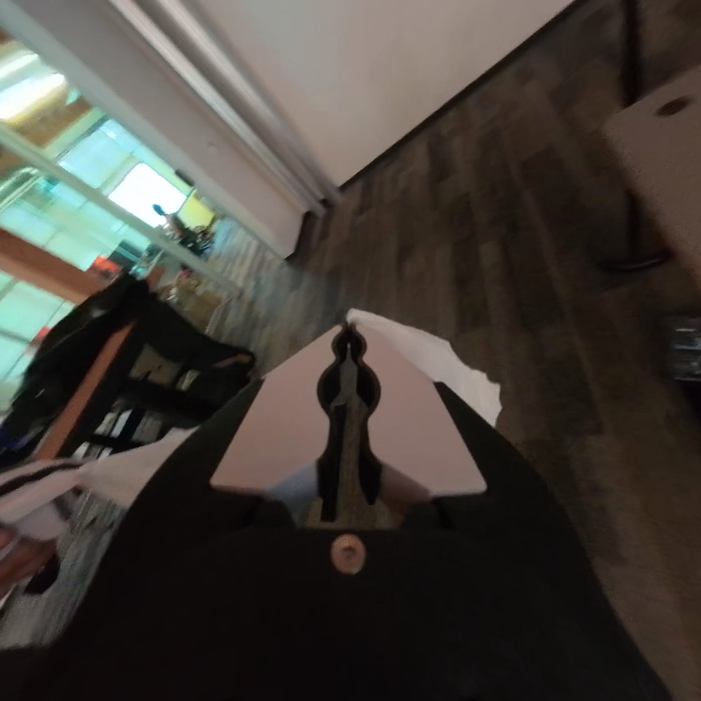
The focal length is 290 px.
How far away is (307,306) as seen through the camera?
2454 mm

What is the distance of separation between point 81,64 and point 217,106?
0.83 m

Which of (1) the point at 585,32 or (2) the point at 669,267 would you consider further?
(1) the point at 585,32

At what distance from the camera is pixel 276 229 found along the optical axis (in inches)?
114.83

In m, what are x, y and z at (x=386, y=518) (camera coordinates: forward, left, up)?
(1.186, -0.144, -0.676)

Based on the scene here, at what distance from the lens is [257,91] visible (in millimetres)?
2352

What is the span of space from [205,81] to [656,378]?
129.58 inches

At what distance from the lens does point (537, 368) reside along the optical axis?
1083mm

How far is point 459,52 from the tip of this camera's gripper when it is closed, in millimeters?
3016

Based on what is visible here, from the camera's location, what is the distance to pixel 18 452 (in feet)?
2.35

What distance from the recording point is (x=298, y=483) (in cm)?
6.7

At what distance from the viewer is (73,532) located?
351.2cm

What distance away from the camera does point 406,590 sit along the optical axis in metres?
0.05

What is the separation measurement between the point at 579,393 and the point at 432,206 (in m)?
1.51

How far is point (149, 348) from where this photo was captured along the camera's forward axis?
53.53 inches

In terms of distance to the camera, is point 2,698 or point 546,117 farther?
point 546,117

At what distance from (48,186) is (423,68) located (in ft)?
20.87

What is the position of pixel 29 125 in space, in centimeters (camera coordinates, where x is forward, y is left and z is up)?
(412.2, 449.5, 315.5)

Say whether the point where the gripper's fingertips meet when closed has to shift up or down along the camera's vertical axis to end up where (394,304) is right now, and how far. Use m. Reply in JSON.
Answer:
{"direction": "up", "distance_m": 0.259}

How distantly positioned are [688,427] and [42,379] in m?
1.62

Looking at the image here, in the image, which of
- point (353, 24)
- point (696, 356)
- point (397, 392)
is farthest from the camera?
point (353, 24)

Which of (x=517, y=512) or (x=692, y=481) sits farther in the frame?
(x=692, y=481)

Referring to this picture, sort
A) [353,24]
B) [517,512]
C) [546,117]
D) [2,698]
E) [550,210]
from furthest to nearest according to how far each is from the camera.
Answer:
[353,24] → [546,117] → [550,210] → [2,698] → [517,512]

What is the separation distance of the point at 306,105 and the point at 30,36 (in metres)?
1.73

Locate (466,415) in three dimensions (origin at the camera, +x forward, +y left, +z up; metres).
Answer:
(0.082, -0.032, -0.018)

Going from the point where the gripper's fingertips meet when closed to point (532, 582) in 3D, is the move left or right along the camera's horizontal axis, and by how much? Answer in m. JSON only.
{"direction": "right", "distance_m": 0.029}

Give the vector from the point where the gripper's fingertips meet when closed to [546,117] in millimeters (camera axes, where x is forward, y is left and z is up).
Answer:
(1508, -1106, 1304)
